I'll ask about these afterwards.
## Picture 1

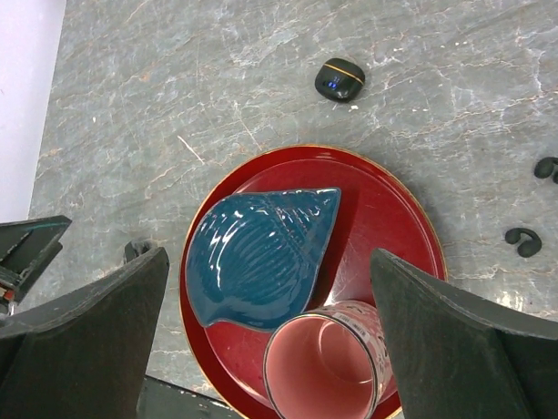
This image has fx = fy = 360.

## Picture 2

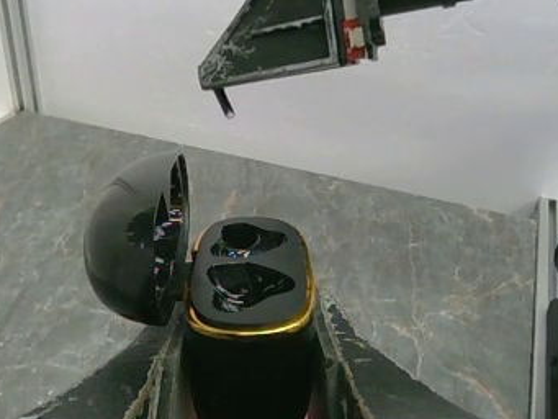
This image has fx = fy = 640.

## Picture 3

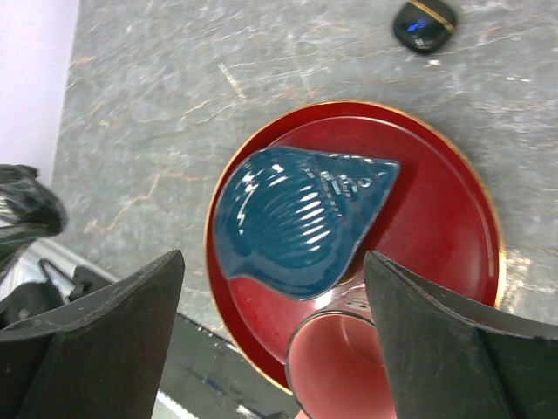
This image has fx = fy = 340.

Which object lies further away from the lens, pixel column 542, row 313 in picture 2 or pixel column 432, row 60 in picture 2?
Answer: Pixel column 432, row 60 in picture 2
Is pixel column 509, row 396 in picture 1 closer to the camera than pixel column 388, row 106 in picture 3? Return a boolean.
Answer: True
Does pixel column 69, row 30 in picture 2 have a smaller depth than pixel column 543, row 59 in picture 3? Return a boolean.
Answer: False
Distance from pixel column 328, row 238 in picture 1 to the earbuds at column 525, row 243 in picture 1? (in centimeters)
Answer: 16.8 cm
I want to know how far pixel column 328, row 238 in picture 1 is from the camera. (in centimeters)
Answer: 35.5 cm
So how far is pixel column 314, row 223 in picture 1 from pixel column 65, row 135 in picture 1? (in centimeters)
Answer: 52.2 cm
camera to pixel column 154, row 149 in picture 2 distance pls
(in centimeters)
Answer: 83.1 cm
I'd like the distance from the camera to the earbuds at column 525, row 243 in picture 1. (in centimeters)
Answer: 30.4 cm
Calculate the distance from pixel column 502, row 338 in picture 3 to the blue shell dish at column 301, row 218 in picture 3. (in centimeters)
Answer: 29.1 cm
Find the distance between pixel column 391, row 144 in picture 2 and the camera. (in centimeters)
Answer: 79.8 cm
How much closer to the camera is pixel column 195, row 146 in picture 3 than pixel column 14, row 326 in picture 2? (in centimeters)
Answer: 8.1 cm
